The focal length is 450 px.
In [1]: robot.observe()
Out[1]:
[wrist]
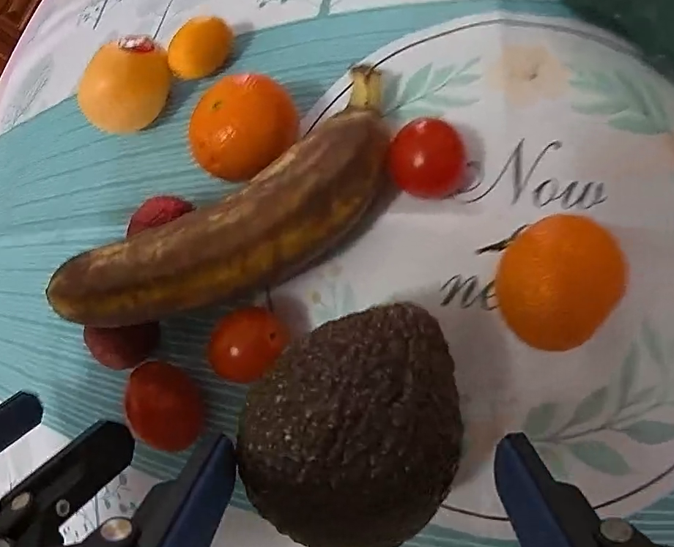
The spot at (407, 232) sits 15.8 cm from the camera.
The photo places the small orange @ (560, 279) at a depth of 10.4 cm.
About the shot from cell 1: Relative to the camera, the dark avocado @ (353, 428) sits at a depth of 9.8 cm.
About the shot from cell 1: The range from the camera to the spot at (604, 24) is 14.7 cm.
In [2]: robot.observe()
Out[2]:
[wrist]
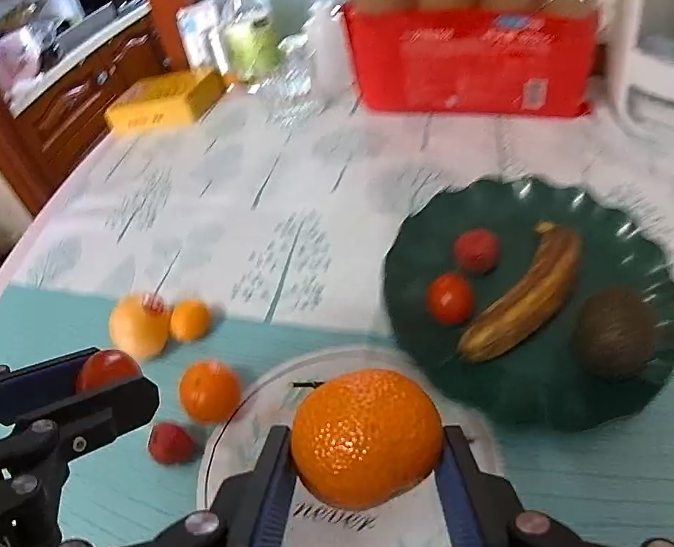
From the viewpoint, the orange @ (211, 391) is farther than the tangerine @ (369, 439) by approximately 19.4 cm.
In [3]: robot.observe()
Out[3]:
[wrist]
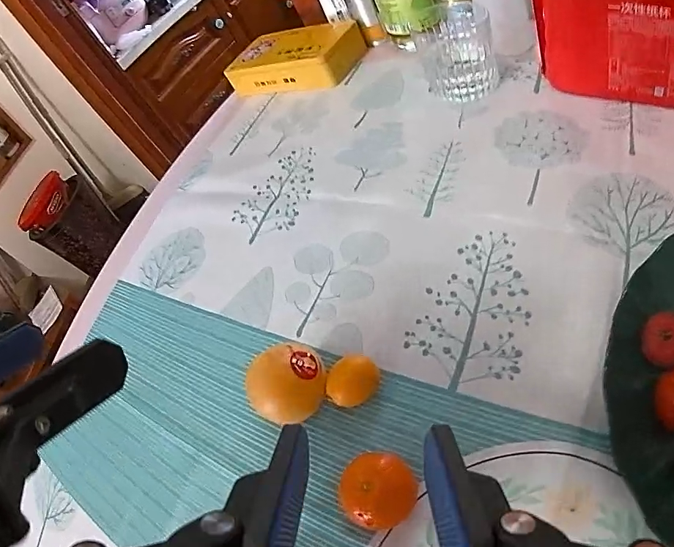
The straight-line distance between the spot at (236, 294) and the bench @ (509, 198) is 24.8 cm.
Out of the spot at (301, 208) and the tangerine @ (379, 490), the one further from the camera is the spot at (301, 208).
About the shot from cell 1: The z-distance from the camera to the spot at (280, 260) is 14.3 cm.
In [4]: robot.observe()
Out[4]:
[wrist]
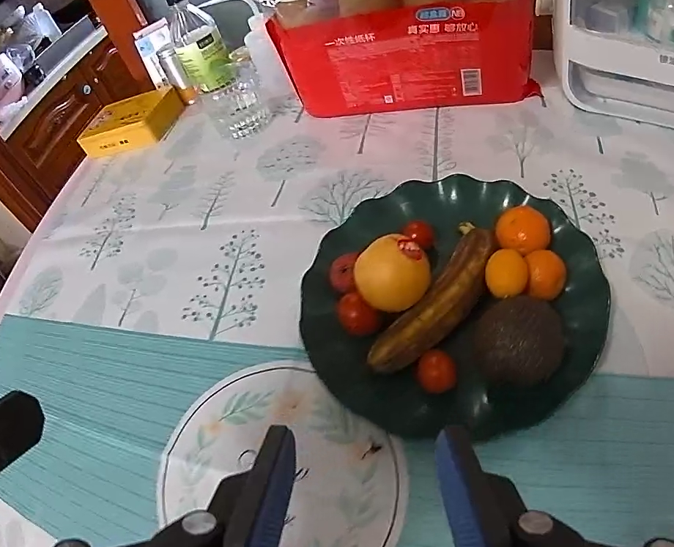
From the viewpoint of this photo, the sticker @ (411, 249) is 30.9 cm away.
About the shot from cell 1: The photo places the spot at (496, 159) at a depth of 15.2 cm.
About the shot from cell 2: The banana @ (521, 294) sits 28.5 cm from the camera.
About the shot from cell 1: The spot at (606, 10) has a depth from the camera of 12.2 cm.
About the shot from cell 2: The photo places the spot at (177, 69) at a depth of 75.1 cm.
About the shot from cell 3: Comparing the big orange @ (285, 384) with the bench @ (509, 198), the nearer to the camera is the big orange.
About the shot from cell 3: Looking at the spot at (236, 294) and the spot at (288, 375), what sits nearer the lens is the spot at (288, 375).
